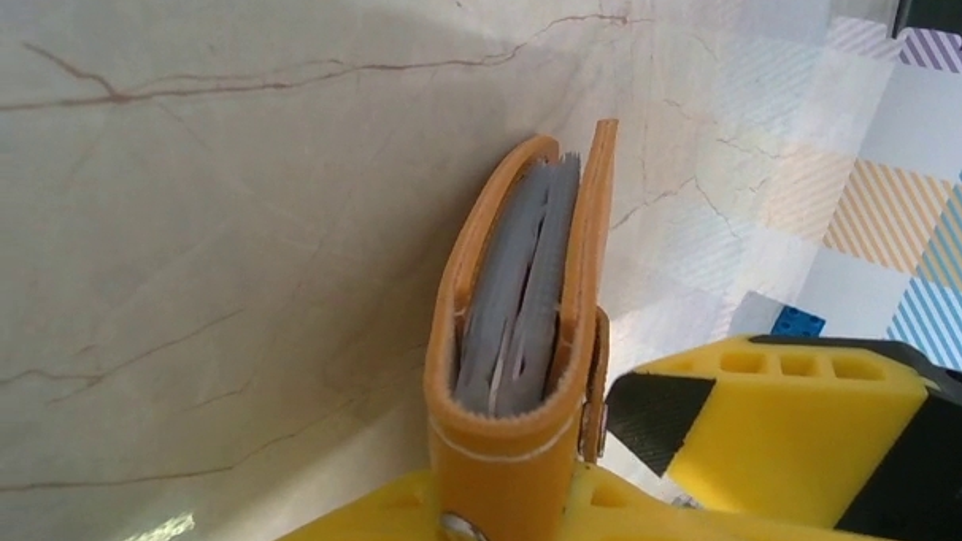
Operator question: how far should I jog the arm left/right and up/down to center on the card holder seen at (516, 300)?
0.1 cm right, 3.6 cm up.
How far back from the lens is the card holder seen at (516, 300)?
~7.5 cm.
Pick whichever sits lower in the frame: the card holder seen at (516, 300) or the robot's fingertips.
The robot's fingertips.
